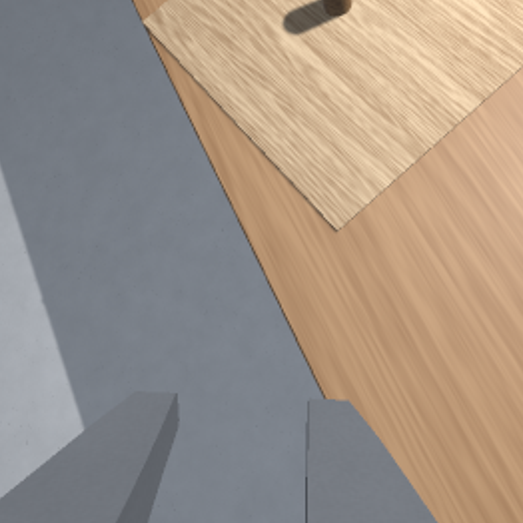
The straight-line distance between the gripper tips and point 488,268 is 30.0 cm.
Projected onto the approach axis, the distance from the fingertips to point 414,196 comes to 28.8 cm.
